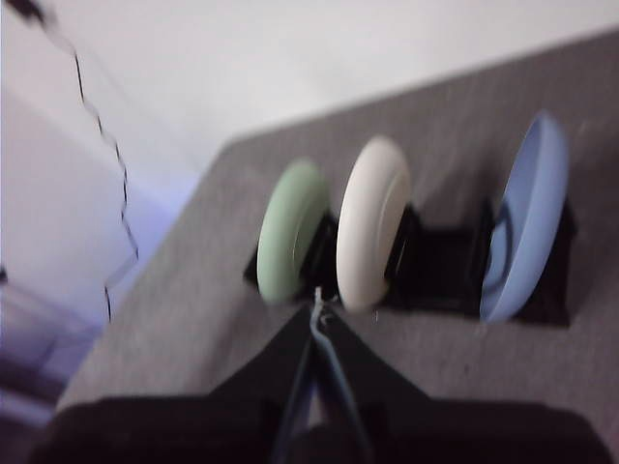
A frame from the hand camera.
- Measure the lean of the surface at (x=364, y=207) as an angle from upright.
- 15 deg
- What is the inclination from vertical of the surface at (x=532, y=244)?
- 17 deg
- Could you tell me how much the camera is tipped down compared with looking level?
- 37 deg
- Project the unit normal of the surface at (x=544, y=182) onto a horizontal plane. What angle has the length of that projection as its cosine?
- 36 deg
